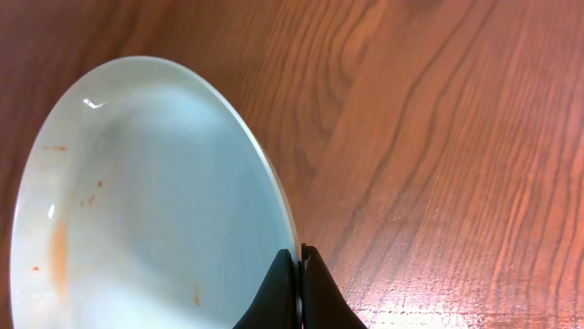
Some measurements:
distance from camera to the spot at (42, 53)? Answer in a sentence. The distance from the camera to the spot at (42, 53) is 25.9 centimeters.
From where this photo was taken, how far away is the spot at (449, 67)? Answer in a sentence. Measured from the camera, the spot at (449, 67) is 27.4 centimeters away.
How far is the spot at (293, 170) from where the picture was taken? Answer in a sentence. The estimated depth of the spot at (293, 170) from the camera is 25.0 centimeters.
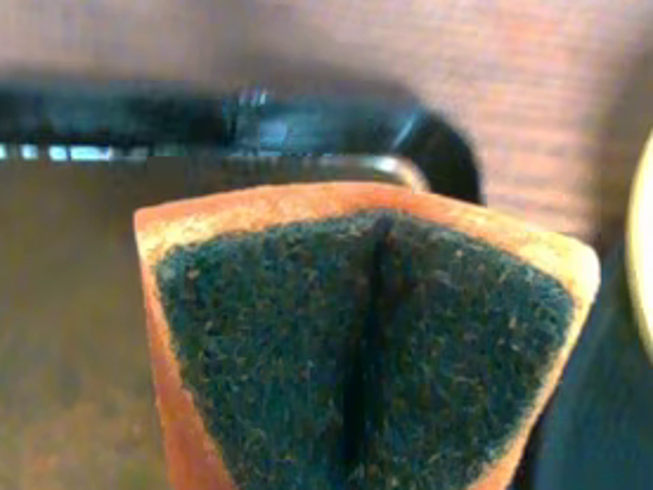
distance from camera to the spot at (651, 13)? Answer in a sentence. The distance from the camera to the spot at (651, 13) is 34.9 centimeters.
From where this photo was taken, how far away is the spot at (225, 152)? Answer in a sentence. Measured from the camera, the spot at (225, 152) is 28.4 centimeters away.
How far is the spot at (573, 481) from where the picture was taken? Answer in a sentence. The estimated depth of the spot at (573, 481) from the camera is 28.3 centimeters.
